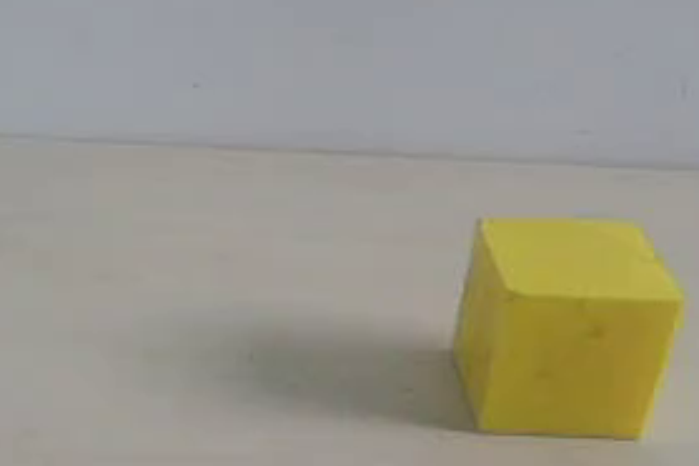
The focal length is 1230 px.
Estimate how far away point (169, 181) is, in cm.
63.3
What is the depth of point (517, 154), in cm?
66.5
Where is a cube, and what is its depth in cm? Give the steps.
Position in the image: (567, 329)
Edges: (457, 322), (680, 332)
Span in the image = sqrt((680 - 457)^2 + (332 - 322)^2) = 223 px
Actual span: about 8.2 cm
Distance = focal length * actual span / span in the image = 1230 * 8.2 / 223 = 45.2 cm
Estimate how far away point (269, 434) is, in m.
0.453
